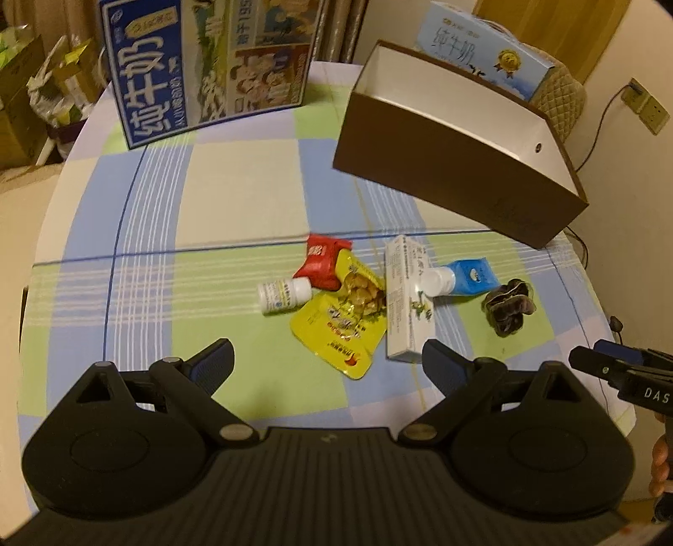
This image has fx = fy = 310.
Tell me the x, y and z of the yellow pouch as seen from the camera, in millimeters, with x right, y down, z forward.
(12, 53, 285)

